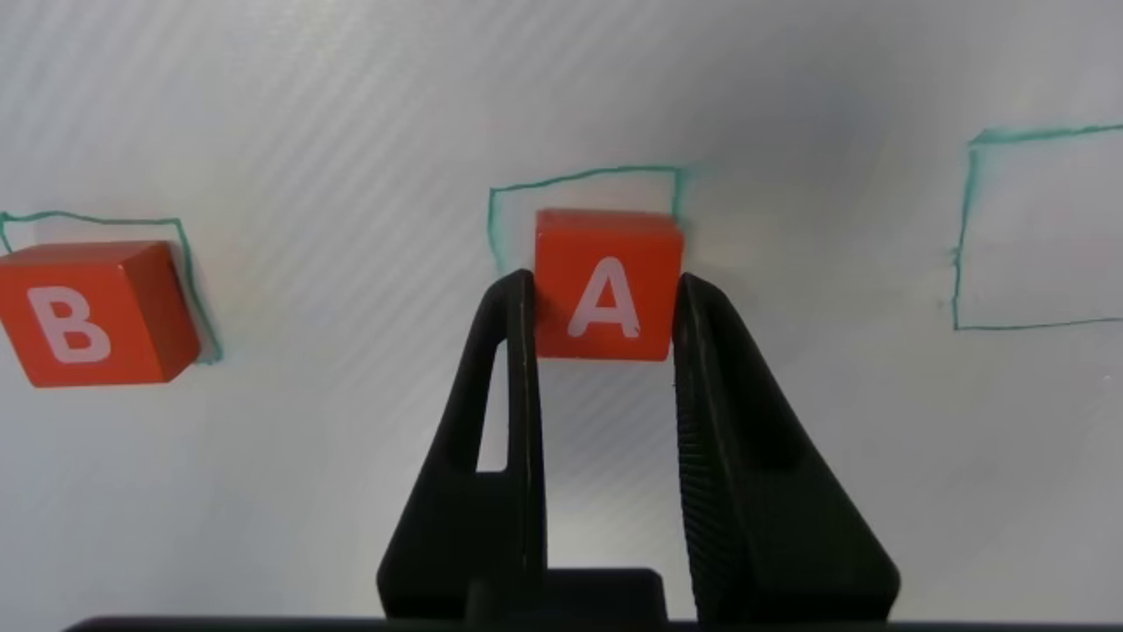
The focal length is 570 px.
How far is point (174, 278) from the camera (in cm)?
12.9
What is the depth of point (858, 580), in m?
0.066
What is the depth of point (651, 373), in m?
0.145
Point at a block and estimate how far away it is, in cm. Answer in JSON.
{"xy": [95, 316], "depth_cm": 11.9}
